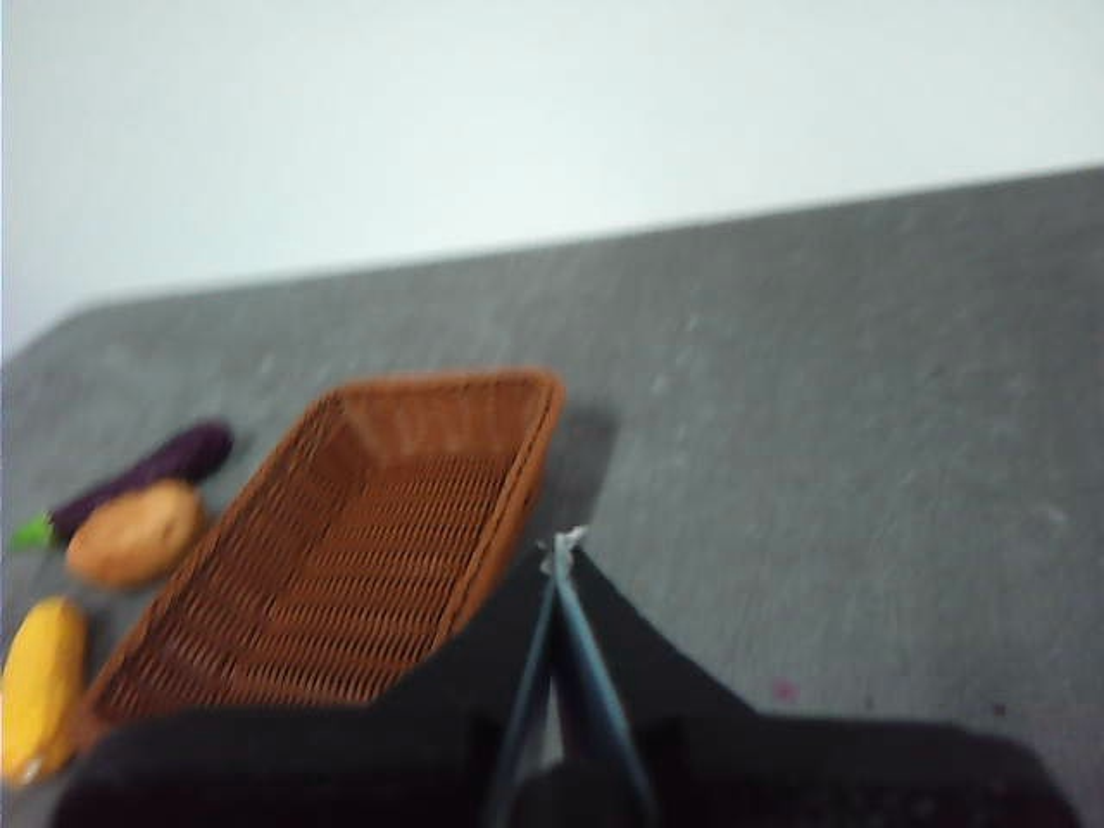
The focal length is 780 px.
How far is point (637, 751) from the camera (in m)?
0.071
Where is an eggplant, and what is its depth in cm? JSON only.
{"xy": [190, 456], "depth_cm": 61.8}
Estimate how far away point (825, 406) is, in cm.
51.0
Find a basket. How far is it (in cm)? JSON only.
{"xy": [373, 530], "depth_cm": 51.4}
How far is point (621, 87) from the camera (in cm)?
70.7
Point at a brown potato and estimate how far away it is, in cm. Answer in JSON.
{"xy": [144, 530], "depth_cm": 51.8}
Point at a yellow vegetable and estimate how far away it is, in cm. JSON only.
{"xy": [43, 671], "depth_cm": 44.7}
